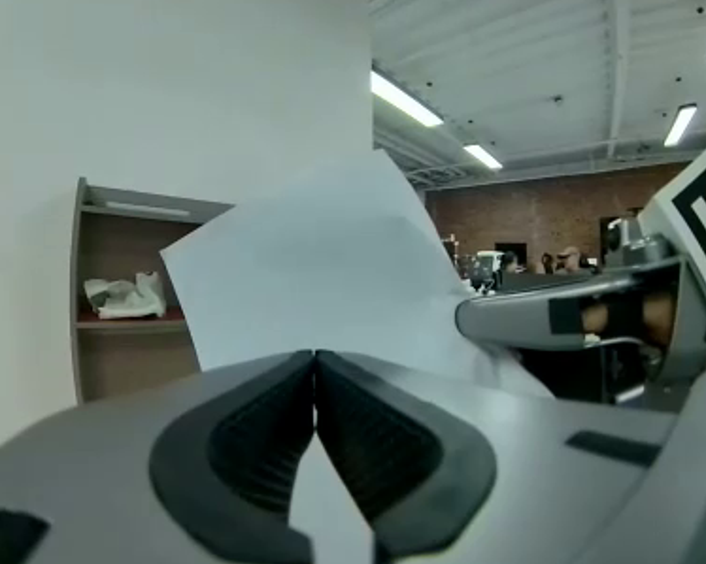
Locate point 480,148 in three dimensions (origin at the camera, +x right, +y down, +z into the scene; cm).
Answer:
(160.8, -156.3, 310.3)

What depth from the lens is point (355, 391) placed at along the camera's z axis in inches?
3.51

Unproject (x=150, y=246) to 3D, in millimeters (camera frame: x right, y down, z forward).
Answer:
(-454, -63, 541)

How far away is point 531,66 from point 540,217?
10.059 ft

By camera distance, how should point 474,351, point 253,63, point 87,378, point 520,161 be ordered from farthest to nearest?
point 520,161 → point 253,63 → point 87,378 → point 474,351

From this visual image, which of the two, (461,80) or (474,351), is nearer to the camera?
(474,351)

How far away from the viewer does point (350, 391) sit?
0.304 ft

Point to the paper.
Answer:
(318, 270)

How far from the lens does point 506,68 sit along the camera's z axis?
189.0 cm

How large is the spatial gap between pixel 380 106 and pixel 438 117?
2.426ft

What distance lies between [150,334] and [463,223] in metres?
5.232

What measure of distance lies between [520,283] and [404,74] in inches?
81.90

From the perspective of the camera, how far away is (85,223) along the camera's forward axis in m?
0.428

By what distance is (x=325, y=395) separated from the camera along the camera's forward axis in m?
0.109

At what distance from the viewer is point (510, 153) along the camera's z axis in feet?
12.870

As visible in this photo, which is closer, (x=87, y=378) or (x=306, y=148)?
(x=87, y=378)

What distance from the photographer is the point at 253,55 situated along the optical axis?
2.017ft

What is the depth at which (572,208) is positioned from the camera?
403.9 cm
